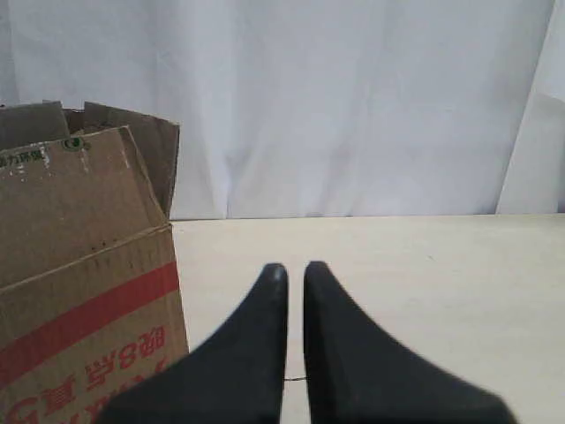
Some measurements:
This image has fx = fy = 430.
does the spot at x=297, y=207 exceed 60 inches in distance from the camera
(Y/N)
N
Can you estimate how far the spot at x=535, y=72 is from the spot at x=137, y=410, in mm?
About 748 millimetres apart.
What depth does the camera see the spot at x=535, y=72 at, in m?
The camera is 0.652 metres from the spot at x=535, y=72.
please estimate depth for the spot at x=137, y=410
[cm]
5.1 centimetres, roughly.
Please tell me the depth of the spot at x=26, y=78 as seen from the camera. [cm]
It's about 61.7 centimetres away.
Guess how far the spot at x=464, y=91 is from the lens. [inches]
The spot at x=464, y=91 sits about 25.9 inches away.
